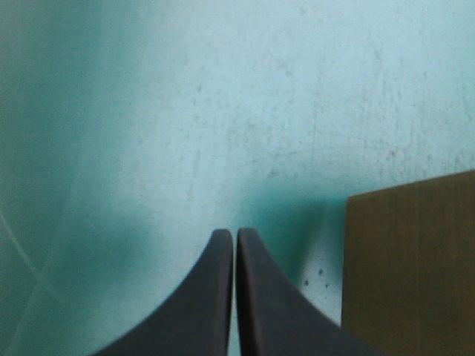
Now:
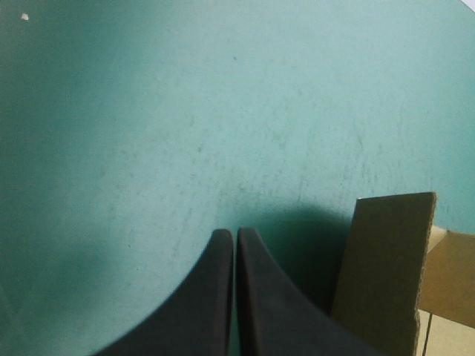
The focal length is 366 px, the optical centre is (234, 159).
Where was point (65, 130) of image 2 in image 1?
[53, 85]
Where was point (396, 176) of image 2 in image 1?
[423, 90]
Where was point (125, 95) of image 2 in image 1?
[110, 40]
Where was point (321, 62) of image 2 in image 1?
out of view
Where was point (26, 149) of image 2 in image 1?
[16, 110]
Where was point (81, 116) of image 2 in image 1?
[66, 68]
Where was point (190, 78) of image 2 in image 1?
[177, 11]
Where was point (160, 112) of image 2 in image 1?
[150, 53]
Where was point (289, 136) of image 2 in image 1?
[296, 62]
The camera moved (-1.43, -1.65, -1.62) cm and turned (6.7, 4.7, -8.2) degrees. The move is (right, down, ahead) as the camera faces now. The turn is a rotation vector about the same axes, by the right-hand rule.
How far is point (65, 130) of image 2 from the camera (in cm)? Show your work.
Same point in image 1: (53, 85)
Lens distortion: small
Corrected for the turn = (53, 85) rotated by (-6.7, -4.7, 8.2) degrees = (28, 99)
Shift in x = 28 − 65 = -37 px
Pixels from centre = 28 − 234 = -206 px
Depth = (focal length × move right − pixels from centre × move ahead) ÷ shift = (366 × (-1.43) − (-206) × (-1.62)) ÷ (-37) = (-523.38 − 333.72) ÷ (-37) = -857.1 ÷ (-37) = 23.2 cm
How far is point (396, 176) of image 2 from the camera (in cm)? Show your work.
Same point in image 1: (423, 90)
Lens distortion: small
Corrected for the turn = (423, 90) rotated by (-6.7, -4.7, 8.2) degrees = (389, 159)
Shift in y = 159 − 176 = -17 px
Pixels from centre = 159 − 159 = 0 px
Depth = (focal length × move down − pixels from centre × move ahead) ÷ shift = (366 × (-1.65) − 0 × (-1.62)) ÷ (-17) = (-603.9 − 0) ÷ (-17) = -603.9 ÷ (-17) = 35.5 cm
